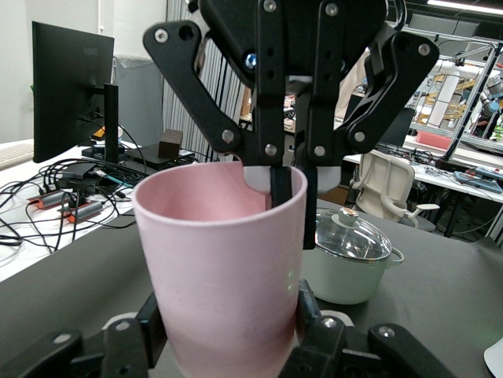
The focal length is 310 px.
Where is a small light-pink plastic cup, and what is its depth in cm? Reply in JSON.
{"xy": [222, 255], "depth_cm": 9.2}
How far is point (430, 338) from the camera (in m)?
0.660
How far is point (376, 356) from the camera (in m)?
0.102
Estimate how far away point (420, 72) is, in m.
0.139
